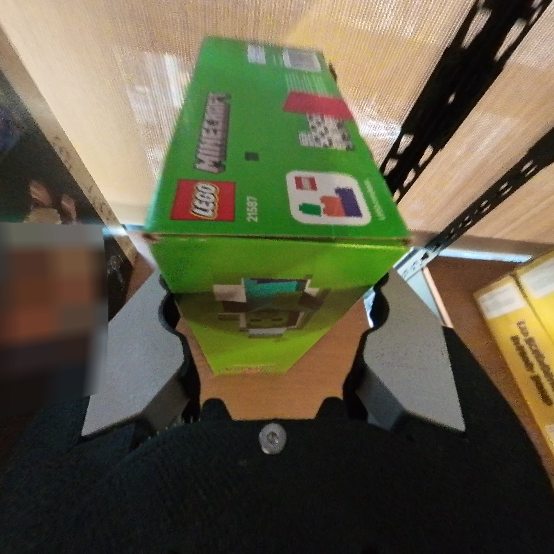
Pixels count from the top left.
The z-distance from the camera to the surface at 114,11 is 19 centimeters.
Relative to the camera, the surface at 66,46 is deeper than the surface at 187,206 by 13 centimeters.
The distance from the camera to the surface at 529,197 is 36 centimeters.
